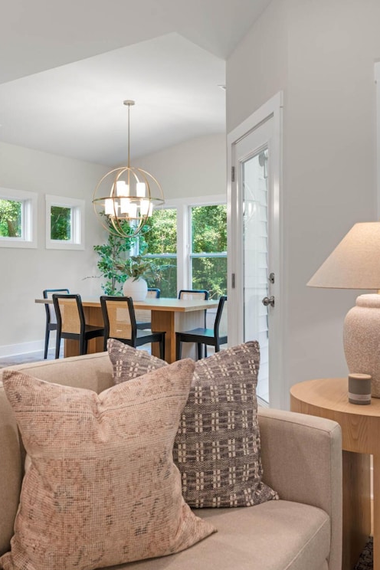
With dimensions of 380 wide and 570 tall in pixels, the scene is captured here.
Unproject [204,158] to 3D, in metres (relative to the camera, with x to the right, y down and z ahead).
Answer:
(0.21, -1.78, 7.62)

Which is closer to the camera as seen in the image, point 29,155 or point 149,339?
point 149,339

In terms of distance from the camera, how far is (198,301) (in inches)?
221

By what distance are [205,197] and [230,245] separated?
3.81 metres

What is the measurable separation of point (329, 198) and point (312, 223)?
0.15 meters

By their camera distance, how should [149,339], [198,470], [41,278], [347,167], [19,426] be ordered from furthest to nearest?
1. [41,278]
2. [149,339]
3. [347,167]
4. [198,470]
5. [19,426]

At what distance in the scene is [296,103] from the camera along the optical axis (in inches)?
111

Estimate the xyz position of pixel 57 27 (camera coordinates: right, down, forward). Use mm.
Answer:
(-837, -1618, 3332)

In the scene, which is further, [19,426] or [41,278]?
[41,278]

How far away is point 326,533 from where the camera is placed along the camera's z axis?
1.53 m

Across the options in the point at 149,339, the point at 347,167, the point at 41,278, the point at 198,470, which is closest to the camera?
the point at 198,470

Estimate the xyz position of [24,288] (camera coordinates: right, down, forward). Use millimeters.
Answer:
(-2138, 43, 6976)

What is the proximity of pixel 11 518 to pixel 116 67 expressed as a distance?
4.47 m

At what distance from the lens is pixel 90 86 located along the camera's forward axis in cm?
541

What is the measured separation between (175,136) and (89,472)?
22.1 ft

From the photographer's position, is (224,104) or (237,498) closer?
(237,498)

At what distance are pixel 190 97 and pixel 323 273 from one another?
4.43m

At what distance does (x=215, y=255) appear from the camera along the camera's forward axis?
759 centimetres

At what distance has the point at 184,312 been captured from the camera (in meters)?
5.33

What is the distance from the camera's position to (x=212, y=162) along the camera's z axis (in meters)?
7.56

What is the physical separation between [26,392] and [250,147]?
267cm

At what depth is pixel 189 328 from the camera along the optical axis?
215 inches

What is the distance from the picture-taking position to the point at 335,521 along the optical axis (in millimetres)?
1596
